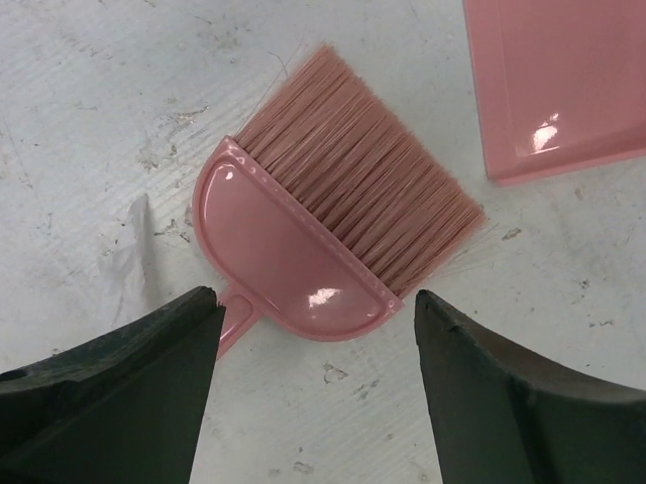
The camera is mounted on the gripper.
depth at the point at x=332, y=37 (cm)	21
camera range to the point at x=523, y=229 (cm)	23
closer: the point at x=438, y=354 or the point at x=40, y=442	point at x=40, y=442
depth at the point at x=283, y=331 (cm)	23
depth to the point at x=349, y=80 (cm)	21
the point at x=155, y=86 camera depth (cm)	21
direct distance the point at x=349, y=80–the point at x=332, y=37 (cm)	2
